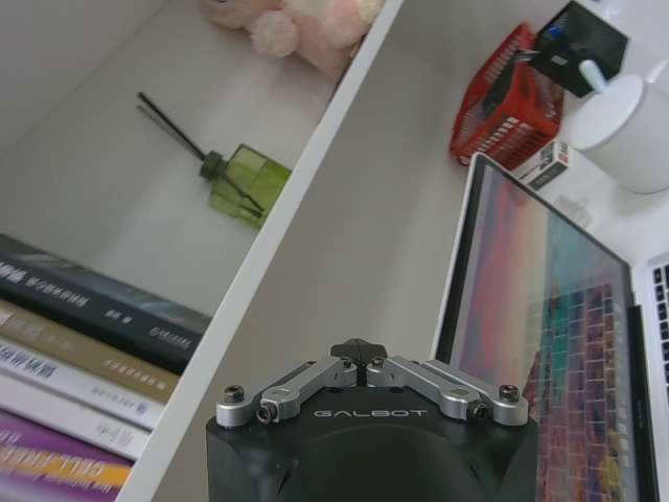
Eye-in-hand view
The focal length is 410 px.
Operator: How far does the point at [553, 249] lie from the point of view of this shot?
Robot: The camera is 35.1 centimetres from the point at [553, 249].
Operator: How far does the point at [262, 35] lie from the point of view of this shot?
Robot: The camera is 61.7 centimetres from the point at [262, 35].
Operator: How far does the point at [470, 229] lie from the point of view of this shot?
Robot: The camera is 31.2 centimetres from the point at [470, 229].
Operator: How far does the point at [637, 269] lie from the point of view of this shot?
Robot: The camera is 39.8 centimetres from the point at [637, 269].
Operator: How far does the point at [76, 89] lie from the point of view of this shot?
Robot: The camera is 56.6 centimetres from the point at [76, 89].
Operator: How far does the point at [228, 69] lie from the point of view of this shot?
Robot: The camera is 67.9 centimetres from the point at [228, 69].
